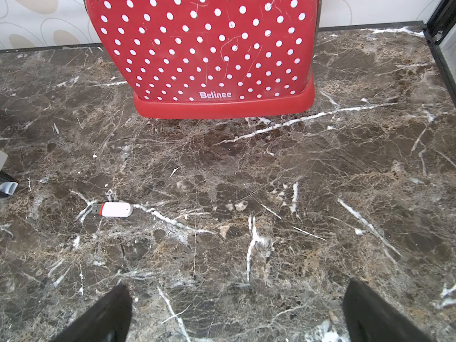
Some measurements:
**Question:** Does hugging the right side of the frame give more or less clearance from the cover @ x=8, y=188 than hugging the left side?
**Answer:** More

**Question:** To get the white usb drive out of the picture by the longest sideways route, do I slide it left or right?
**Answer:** Right

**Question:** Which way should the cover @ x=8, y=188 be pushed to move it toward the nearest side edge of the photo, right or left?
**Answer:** Left

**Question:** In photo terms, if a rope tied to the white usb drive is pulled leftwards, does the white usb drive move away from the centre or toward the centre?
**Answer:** Away from the centre

